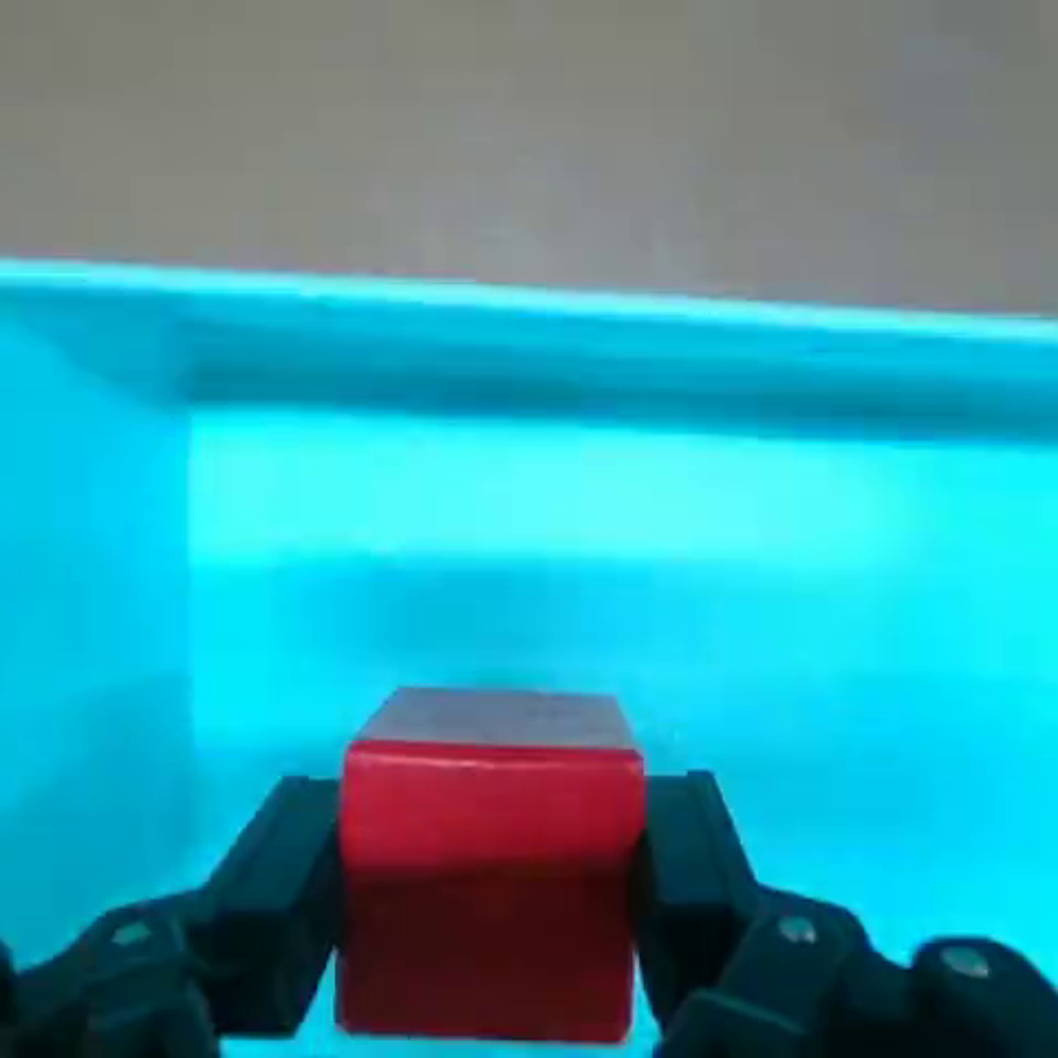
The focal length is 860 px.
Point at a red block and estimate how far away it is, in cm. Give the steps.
Position in the image: (490, 803)
Opposite edges: (344, 859), (626, 870)
Size in pixels = sqrt((626 - 344)^2 + (870 - 859)^2) = 282 px
True size: about 4.1 cm
Distance = focal length * true size / size in pixels = 860 * 4.1 / 282 = 12.5 cm
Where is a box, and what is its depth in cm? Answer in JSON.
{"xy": [907, 571], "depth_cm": 26.0}
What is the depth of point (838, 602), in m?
0.26
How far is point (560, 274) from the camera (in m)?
0.25
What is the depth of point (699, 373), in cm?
24.4
